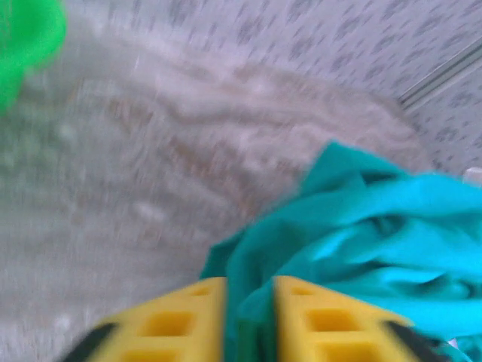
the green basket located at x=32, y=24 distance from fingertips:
10 in.
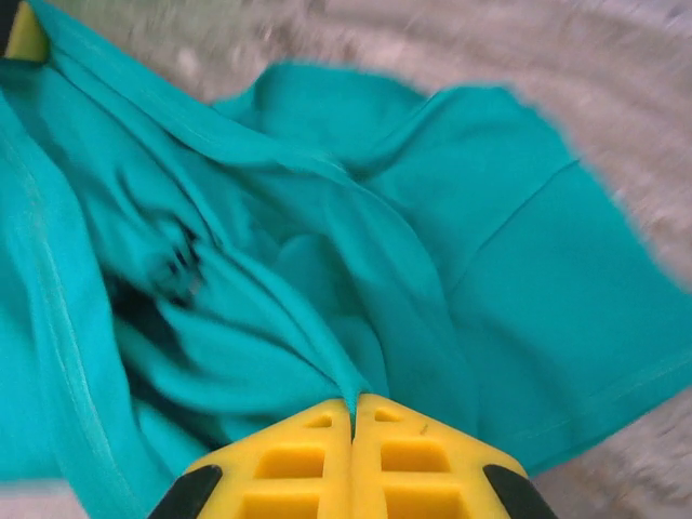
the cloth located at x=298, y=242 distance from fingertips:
5 in.
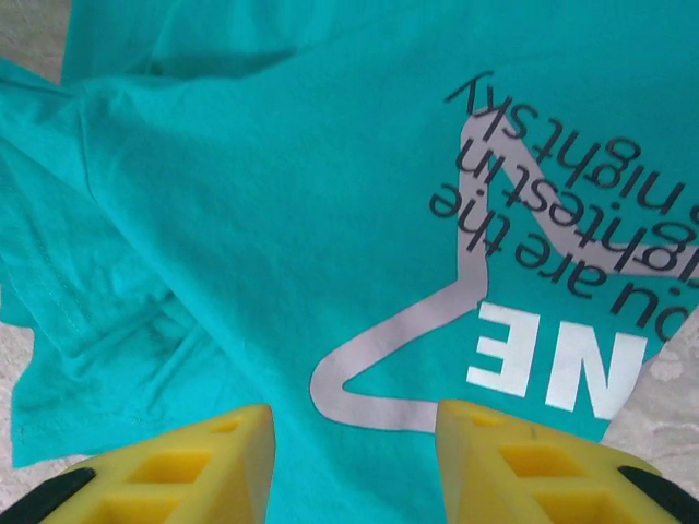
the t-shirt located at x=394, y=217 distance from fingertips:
4 in.
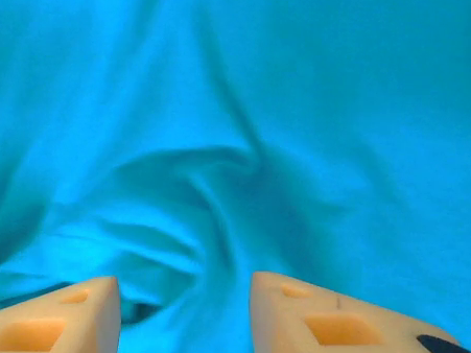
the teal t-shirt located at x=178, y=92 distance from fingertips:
6 in.
